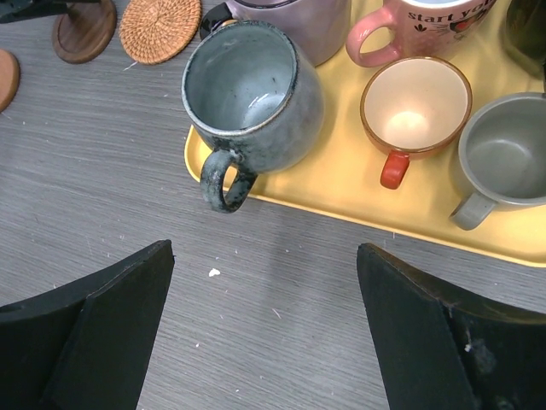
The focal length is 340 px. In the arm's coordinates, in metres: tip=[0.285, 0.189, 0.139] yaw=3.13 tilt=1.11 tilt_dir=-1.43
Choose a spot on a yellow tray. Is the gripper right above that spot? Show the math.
Yellow tray: at (334, 183)
Going straight down, the gripper lands at: (313, 263)
Error right in the picture ≈ 0.020 m
Error up in the picture ≈ 0.063 m
Picture right, in the arm's axes = (cos(yaw), sin(yaw)) = (cos(3.13), sin(3.13)) = (-1.000, 0.012)
Picture up, in the arm's axes = (-sin(yaw), cos(yaw)) = (-0.012, -1.000)
Move = error right × picture right + error up × picture up = 0.020 × (-1.000, 0.012) + 0.063 × (-0.012, -1.000) = (-0.021, -0.063) m
Target = tip + move = (0.285, 0.189) + (-0.021, -0.063) = (0.264, 0.126) m
Distance to move = √((-0.021)² + (-0.063)²) = 0.066 m
Lined up (within 0.02 m)? 0.066 ≥ 0.02, so no
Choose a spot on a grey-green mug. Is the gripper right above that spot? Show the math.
Grey-green mug: at (499, 162)
Going straight down, the gripper lands at: (313, 263)
Error right in the picture ≈ 0.134 m
Error up in the picture ≈ 0.066 m
Picture right, in the arm's axes = (cos(yaw), sin(yaw)) = (cos(3.13), sin(3.13)) = (-1.000, 0.012)
Picture up, in the arm's axes = (-sin(yaw), cos(yaw)) = (-0.012, -1.000)
Move = error right × picture right + error up × picture up = 0.134 × (-1.000, 0.012) + 0.066 × (-0.012, -1.000) = (-0.135, -0.064) m
Target = tip + move = (0.285, 0.189) + (-0.135, -0.064) = (0.150, 0.125) m
Distance to move = √((-0.135)² + (-0.064)²) = 0.149 m
Lined up (within 0.02 m)? 0.149 ≥ 0.02, so no
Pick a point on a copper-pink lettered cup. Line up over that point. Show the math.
Copper-pink lettered cup: at (429, 27)
Going straight down, the gripper lands at: (313, 263)
Error right in the picture ≈ 0.087 m
Error up in the picture ≈ 0.133 m
Picture right, in the arm's axes = (cos(yaw), sin(yaw)) = (cos(3.13), sin(3.13)) = (-1.000, 0.012)
Picture up, in the arm's axes = (-sin(yaw), cos(yaw)) = (-0.012, -1.000)
Move = error right × picture right + error up × picture up = 0.087 × (-1.000, 0.012) + 0.133 × (-0.012, -1.000) = (-0.089, -0.132) m
Target = tip + move = (0.285, 0.189) + (-0.089, -0.132) = (0.196, 0.057) m
Distance to move = √((-0.089)² + (-0.132)²) = 0.159 m
Already lined up (within 0.02 m)? 0.159 ≥ 0.02, so no
